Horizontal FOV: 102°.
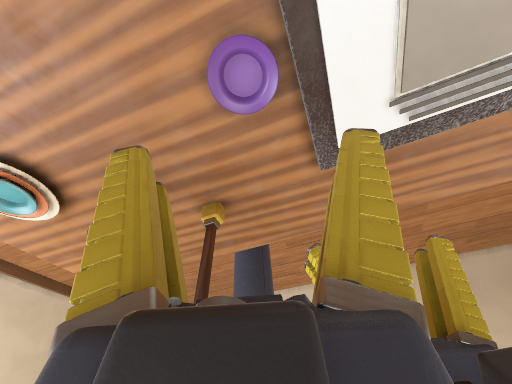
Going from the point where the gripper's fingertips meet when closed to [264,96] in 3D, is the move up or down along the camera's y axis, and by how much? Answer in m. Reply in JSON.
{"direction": "up", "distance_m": 0.122}

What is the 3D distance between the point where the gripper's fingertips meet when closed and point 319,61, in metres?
0.220

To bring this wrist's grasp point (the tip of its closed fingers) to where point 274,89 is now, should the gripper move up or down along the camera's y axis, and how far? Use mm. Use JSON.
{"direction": "up", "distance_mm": 129}

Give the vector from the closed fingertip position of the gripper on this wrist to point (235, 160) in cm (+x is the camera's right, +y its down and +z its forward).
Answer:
(-3.3, -4.2, 25.6)

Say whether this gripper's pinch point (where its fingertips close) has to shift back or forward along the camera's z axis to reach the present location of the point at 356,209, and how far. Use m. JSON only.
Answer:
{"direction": "back", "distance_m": 0.067}

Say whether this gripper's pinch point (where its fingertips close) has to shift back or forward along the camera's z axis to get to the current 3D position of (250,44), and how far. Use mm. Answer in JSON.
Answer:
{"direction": "forward", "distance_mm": 117}

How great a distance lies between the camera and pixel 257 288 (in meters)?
0.697

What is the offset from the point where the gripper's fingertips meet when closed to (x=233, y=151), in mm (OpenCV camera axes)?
(-36, -56, 242)

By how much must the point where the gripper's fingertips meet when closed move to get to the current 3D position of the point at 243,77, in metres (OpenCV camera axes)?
(-0.012, -0.146, 0.153)

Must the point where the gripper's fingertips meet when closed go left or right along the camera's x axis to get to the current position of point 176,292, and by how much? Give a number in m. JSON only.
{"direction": "left", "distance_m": 0.028}

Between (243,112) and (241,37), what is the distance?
94mm

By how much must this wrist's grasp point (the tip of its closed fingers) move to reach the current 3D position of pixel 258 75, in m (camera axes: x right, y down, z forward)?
(0.010, -0.148, 0.152)

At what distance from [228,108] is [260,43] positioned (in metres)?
0.094

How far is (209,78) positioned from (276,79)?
9.3 cm

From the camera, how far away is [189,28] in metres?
0.262

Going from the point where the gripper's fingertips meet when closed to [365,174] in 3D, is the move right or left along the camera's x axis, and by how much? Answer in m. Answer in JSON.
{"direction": "right", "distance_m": 0.055}

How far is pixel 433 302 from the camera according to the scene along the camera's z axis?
0.216 m

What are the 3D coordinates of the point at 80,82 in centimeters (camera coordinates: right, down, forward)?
(-25.4, -15.8, 29.9)

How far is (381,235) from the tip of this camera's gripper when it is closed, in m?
0.097

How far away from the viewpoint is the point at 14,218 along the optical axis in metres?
0.488
